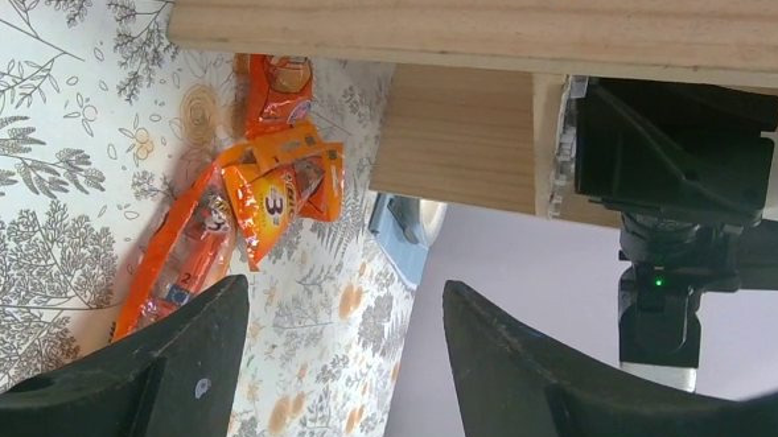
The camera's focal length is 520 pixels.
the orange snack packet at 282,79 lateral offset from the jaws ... Left 1.9 inches.
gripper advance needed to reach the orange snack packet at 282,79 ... 9.2 inches.
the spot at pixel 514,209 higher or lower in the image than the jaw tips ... Higher.
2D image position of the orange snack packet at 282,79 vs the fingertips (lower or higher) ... Higher.
